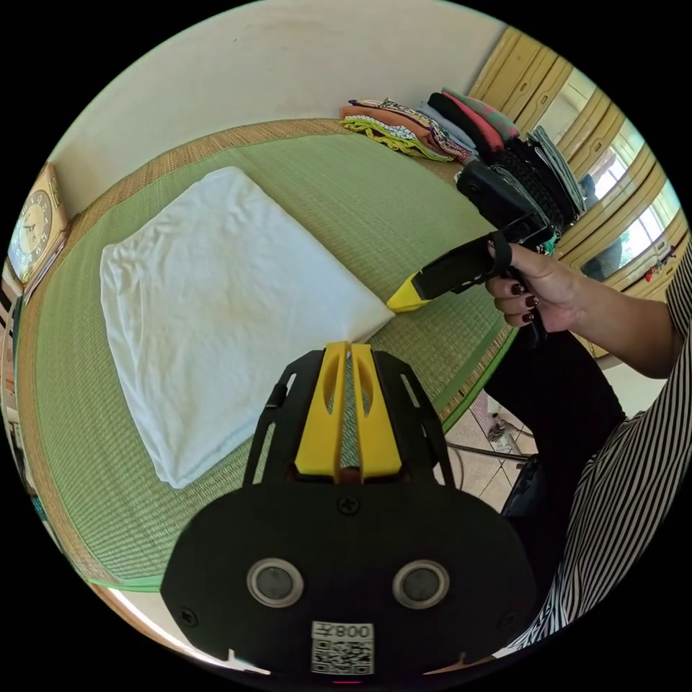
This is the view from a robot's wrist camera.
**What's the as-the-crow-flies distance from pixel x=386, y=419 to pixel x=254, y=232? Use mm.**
Approximately 284 millimeters.

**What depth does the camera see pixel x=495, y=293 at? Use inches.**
Approximately 6.7 inches.

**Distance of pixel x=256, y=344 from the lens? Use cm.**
Approximately 18.8 centimeters.

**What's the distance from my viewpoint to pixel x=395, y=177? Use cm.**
Approximately 37.1 centimeters.

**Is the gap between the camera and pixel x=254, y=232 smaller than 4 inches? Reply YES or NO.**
NO.

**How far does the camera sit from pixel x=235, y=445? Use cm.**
Approximately 15.6 centimeters.

